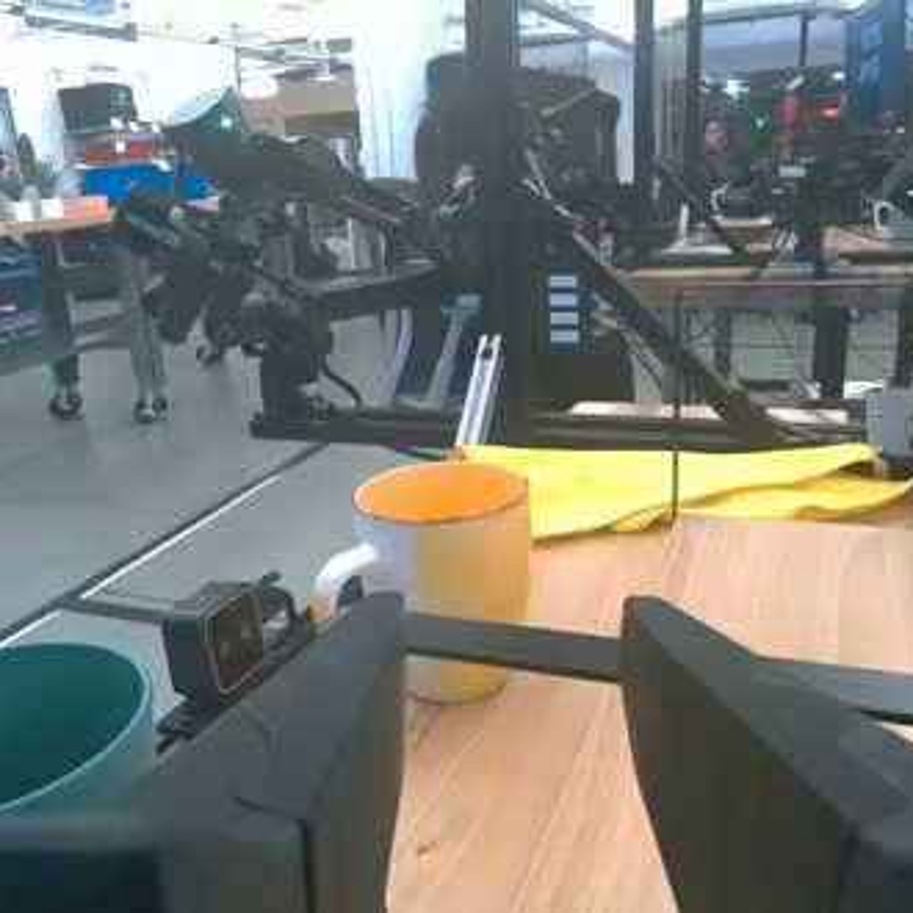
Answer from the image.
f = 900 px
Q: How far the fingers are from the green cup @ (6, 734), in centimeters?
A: 22.5
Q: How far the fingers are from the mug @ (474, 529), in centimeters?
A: 30.0
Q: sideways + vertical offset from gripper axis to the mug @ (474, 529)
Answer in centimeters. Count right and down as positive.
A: (0.4, 10.1)
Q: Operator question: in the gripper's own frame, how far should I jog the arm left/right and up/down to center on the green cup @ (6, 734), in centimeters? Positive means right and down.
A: (-14.4, 10.8)
